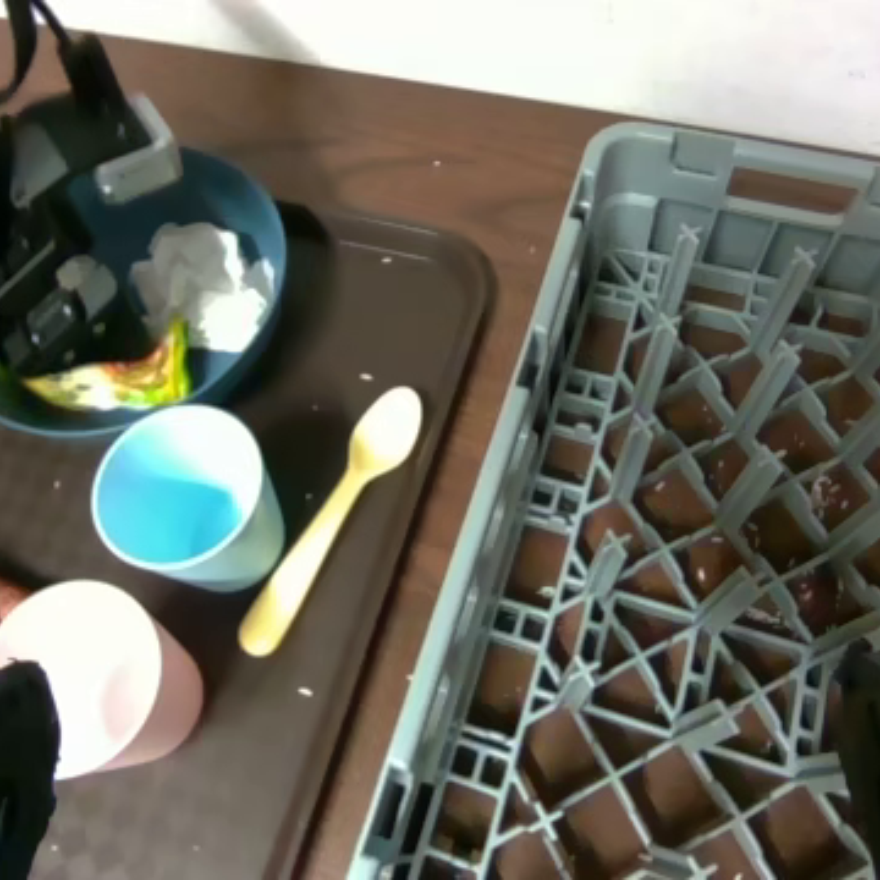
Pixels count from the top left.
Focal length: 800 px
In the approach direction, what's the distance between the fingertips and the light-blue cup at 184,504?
27.0 centimetres.
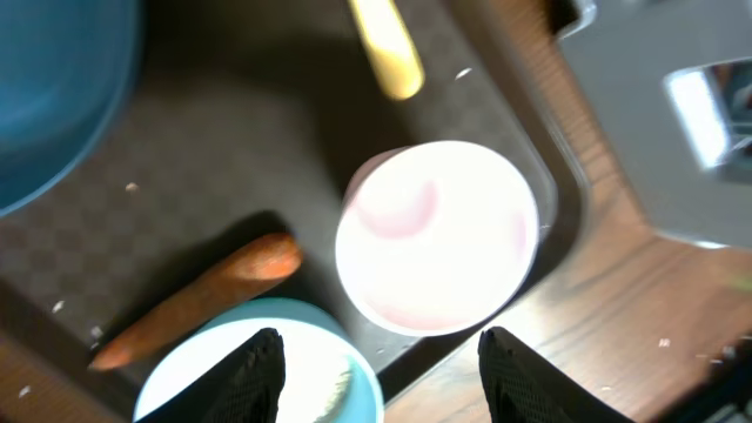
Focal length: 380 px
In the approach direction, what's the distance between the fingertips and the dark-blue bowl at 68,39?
12.2 centimetres.
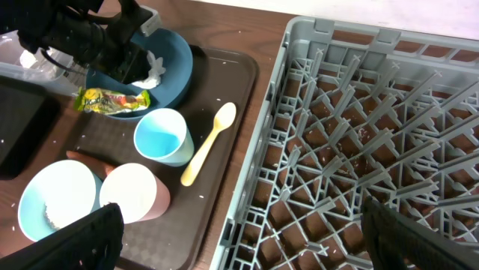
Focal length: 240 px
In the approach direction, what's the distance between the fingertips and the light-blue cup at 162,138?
27.3 centimetres.
